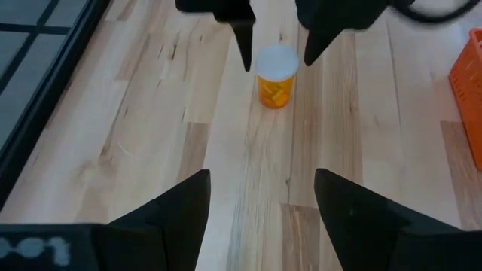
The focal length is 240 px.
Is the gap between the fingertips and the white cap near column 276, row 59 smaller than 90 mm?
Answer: no
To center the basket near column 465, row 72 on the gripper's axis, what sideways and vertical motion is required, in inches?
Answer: right 9.2 in, up 1.3 in
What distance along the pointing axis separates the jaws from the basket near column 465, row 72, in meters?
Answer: 0.178 m
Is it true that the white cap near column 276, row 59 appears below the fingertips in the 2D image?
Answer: no
